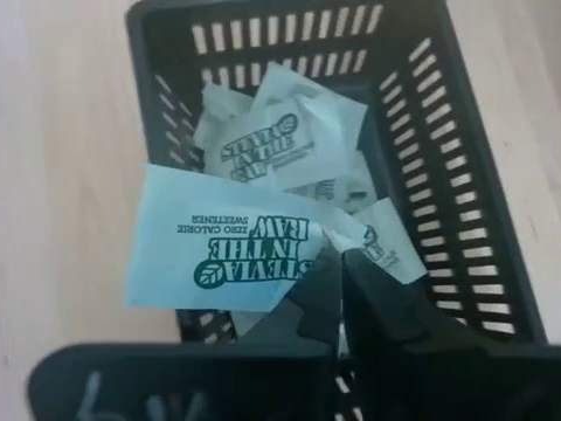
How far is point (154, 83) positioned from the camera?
12.8 cm

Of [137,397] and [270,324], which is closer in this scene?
[137,397]

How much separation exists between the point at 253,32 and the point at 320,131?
0.156 ft

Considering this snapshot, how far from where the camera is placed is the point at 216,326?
0.135 meters

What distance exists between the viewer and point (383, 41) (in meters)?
0.160

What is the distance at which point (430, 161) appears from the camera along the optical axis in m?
0.153

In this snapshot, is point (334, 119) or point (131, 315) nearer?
point (334, 119)

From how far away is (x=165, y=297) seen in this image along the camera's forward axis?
0.100 m

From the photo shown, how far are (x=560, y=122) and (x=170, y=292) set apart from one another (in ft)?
0.691

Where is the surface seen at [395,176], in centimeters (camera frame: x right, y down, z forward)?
(5.4, -1.6, 17.5)

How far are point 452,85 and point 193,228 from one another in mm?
106

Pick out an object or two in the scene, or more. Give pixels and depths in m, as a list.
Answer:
- black slatted bin (447, 153): 0.144 m

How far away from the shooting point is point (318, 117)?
5.44 inches

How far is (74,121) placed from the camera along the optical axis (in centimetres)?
17.4

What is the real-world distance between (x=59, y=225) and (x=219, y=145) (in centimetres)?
8.0

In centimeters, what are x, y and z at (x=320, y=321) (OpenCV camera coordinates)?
(0.7, 1.9, 6.4)

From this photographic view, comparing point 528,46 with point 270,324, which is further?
point 528,46

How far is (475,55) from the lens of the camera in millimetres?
194
